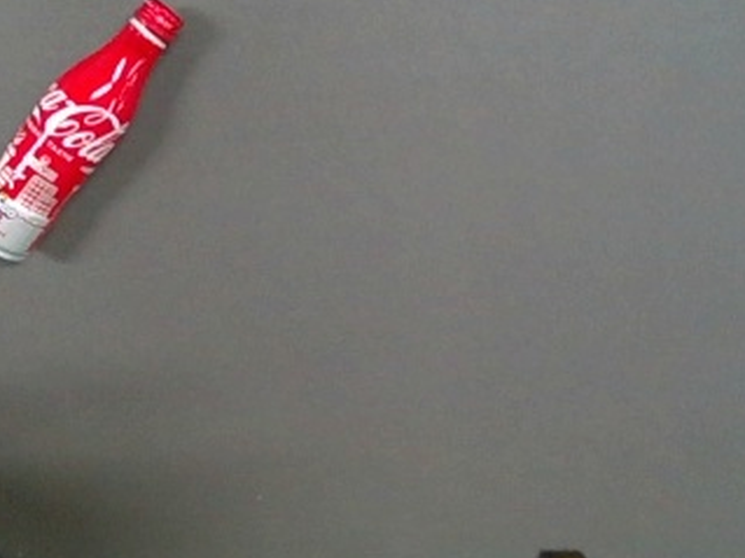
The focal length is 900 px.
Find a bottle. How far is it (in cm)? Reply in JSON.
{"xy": [82, 117], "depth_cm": 53.8}
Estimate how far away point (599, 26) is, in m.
0.583
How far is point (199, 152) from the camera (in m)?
0.594
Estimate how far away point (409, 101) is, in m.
0.590
